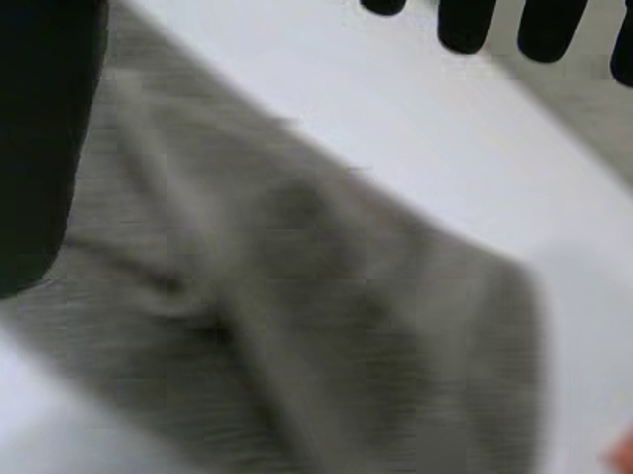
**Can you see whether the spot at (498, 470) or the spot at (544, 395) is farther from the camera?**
The spot at (544, 395)

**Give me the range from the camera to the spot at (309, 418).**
24.2cm

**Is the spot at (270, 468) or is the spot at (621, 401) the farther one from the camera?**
The spot at (621, 401)

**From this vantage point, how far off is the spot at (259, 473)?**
22.2cm

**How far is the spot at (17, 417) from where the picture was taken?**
20.3cm

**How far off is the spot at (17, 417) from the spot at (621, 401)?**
30.1cm

